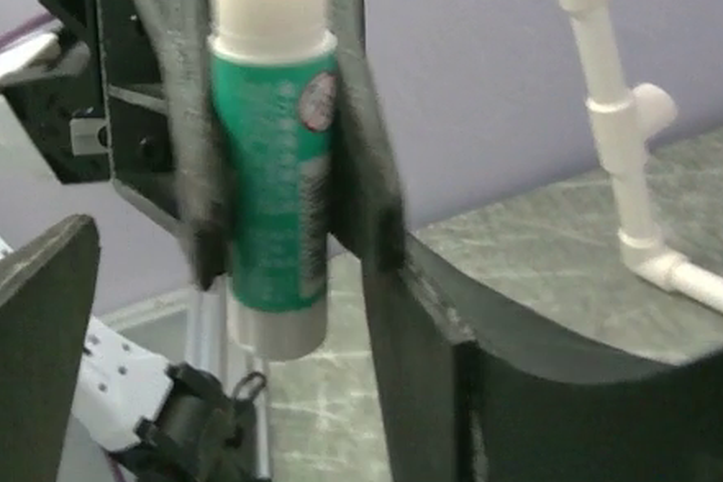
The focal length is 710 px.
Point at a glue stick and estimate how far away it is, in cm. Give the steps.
Location: (272, 43)
Endpoints: (230, 153), (329, 149)
Size in the image = sqrt((329 - 230)**2 + (153 - 149)**2) = 99 px
Real size ~ 1.5 cm
Depth = focal length * real size / size in the image = 710 * 1.5 / 99 = 10.8 cm
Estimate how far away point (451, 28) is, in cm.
69.2
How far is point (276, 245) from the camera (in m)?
0.109
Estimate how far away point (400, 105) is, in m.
0.733
